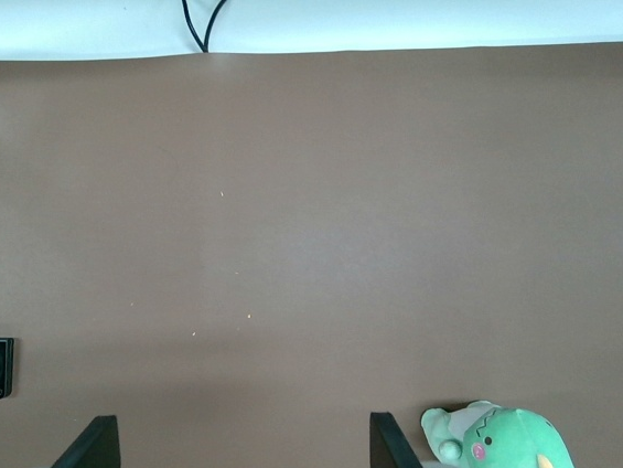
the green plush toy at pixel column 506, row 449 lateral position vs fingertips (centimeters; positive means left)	-25.2
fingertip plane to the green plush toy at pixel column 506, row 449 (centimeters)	24.9
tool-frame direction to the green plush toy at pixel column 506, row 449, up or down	down
